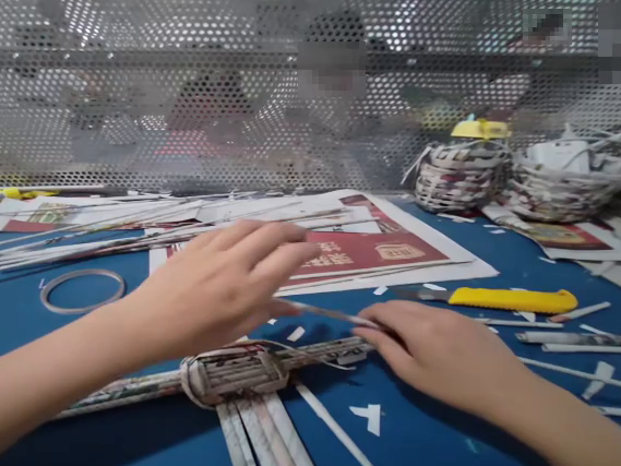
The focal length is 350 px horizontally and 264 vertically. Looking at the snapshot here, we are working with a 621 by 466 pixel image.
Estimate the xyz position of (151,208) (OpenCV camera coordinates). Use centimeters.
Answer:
(-25.5, -5.4, 53.4)

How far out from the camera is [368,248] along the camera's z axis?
505 millimetres

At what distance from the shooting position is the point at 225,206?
573 millimetres

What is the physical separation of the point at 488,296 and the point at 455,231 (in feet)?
0.658

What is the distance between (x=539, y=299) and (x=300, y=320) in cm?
25.8

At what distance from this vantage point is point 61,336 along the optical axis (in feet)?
0.500

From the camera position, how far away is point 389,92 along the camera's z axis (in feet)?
5.336

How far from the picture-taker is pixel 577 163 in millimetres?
666

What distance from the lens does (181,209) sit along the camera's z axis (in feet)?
1.778

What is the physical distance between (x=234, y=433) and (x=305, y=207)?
453 mm

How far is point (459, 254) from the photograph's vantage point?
512 mm

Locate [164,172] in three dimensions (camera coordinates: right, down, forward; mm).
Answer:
(-302, -167, 699)

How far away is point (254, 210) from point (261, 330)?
1.037ft

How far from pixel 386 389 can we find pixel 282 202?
43.0 centimetres

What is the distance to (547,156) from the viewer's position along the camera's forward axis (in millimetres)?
664

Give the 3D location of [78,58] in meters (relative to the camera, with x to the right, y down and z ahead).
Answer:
(-2.847, -2.862, 4.096)

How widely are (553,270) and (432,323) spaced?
35.8 centimetres

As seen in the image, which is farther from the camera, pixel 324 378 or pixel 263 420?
pixel 324 378

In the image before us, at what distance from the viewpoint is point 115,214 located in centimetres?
50.6
